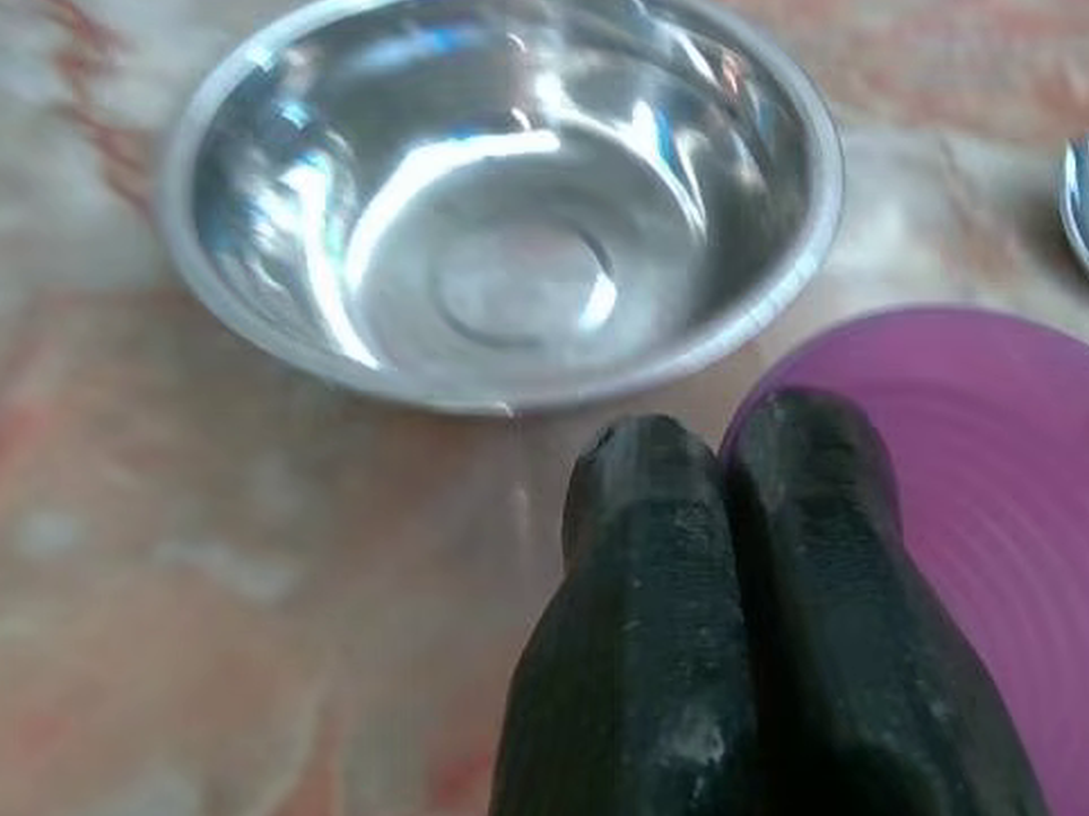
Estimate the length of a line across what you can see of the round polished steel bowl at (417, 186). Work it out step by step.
Actual span ≈ 14.4 cm
Edges: (159, 176), (841, 204)
Span in the image = √((841 − 159)² + (204 − 176)²) = 683 px
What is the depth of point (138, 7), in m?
0.308
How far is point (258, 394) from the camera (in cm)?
21.7
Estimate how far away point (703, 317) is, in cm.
22.6
